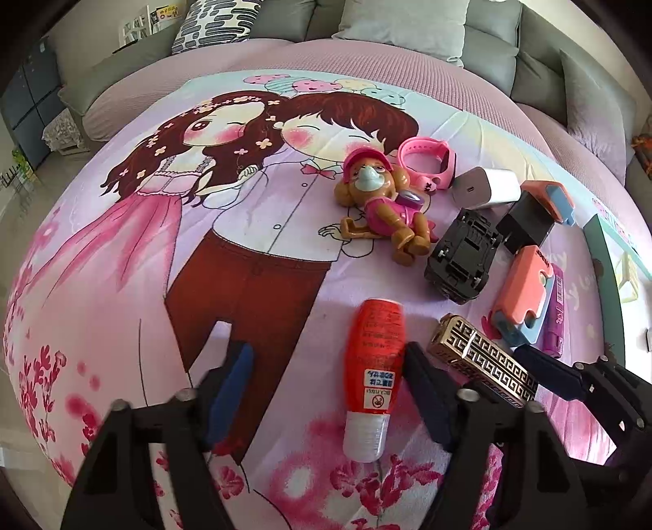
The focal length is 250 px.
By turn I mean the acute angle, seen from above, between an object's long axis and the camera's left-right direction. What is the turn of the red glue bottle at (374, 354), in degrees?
81°

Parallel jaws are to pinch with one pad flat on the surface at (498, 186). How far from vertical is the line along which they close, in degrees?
36°

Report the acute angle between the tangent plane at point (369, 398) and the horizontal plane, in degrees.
12°

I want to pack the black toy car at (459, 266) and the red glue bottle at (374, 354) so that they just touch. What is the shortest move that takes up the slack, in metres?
0.02 m

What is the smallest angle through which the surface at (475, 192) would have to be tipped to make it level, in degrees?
90°

